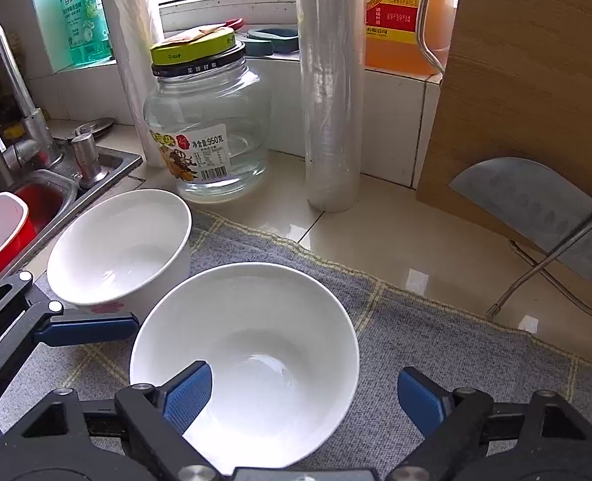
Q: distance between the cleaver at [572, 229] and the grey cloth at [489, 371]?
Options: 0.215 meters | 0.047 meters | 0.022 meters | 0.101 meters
0.101 meters
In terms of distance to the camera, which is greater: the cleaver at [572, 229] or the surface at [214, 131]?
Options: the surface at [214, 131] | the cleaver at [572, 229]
the surface at [214, 131]
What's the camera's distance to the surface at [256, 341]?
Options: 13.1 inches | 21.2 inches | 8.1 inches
8.1 inches
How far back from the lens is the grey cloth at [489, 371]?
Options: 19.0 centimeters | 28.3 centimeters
19.0 centimeters
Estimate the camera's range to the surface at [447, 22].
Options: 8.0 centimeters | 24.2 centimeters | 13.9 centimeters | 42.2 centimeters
24.2 centimeters
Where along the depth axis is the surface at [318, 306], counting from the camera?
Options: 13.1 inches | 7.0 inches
7.0 inches
